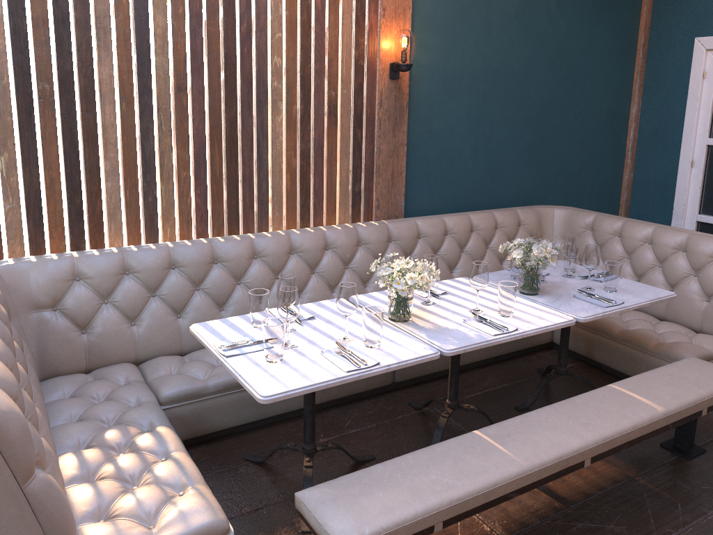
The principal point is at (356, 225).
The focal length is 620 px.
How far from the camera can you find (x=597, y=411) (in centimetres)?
260

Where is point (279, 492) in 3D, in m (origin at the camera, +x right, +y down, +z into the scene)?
(-0.33, 1.15, 2.65)

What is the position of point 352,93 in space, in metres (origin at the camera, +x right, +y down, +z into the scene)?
(-0.02, -0.86, 3.99)

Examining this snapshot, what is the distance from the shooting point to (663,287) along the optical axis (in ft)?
13.3

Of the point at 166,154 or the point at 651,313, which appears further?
the point at 651,313

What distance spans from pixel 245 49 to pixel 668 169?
3.85 m

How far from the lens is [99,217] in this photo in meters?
3.30

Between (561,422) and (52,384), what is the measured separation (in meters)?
2.30

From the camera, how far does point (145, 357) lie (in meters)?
3.24

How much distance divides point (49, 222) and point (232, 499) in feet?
5.53

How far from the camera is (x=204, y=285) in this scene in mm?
3422

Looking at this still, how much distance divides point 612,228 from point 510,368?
4.38ft

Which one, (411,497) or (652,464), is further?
(652,464)

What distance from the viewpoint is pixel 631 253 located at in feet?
14.1

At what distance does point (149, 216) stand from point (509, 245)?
198 centimetres

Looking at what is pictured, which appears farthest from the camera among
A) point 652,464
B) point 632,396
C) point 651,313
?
point 651,313

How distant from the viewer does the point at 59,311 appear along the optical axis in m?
3.06

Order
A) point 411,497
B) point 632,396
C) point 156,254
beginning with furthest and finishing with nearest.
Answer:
point 156,254 → point 632,396 → point 411,497

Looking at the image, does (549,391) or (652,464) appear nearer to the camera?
(652,464)

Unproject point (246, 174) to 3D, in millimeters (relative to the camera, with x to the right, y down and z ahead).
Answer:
(-658, -308, 3695)

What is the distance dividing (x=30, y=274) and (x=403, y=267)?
181 centimetres

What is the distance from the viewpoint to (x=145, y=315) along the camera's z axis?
10.6ft

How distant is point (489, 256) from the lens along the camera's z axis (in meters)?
4.49
